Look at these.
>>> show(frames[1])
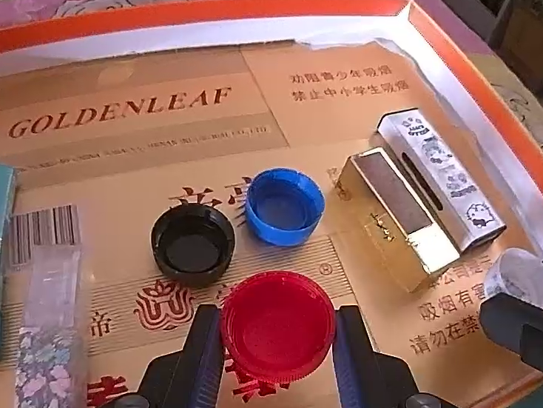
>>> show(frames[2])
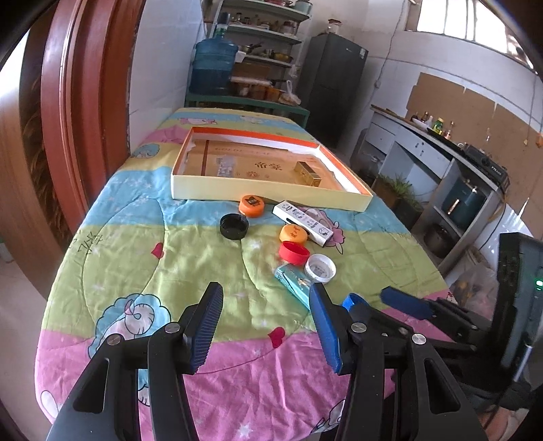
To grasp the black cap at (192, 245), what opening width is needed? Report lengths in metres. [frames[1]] I'd estimate 0.030m.
